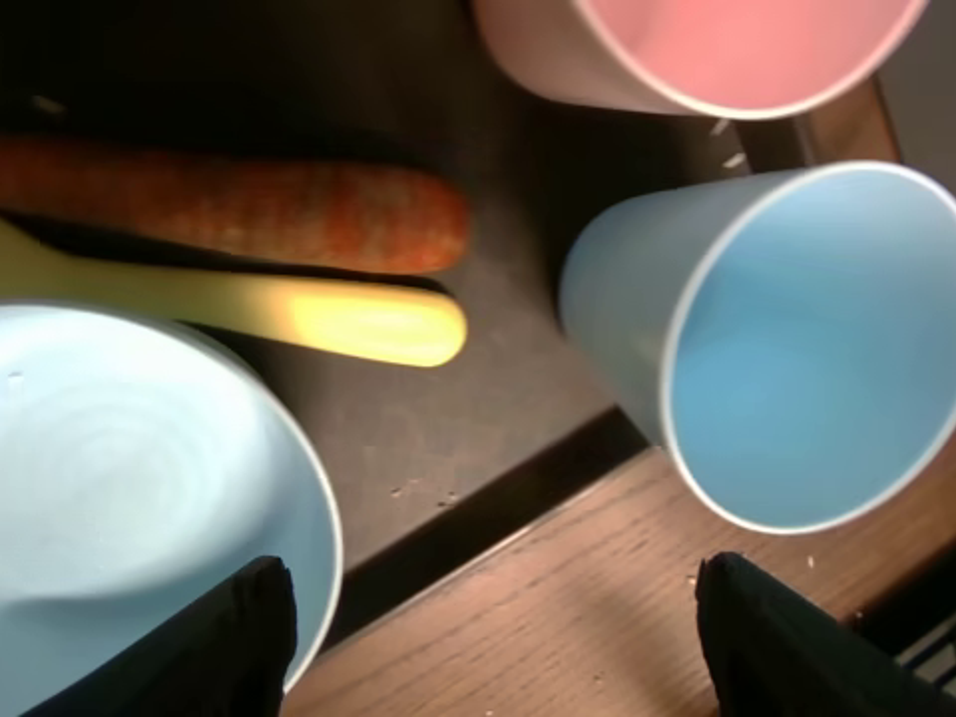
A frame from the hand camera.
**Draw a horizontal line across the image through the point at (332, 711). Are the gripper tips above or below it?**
above

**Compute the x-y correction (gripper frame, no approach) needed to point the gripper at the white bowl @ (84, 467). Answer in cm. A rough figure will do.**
left by 11 cm, down by 3 cm

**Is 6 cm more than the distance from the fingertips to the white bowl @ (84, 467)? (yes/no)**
no

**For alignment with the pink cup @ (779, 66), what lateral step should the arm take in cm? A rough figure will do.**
right by 5 cm

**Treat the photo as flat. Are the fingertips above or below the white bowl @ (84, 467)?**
below

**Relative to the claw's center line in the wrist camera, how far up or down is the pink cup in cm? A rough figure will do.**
up by 7 cm

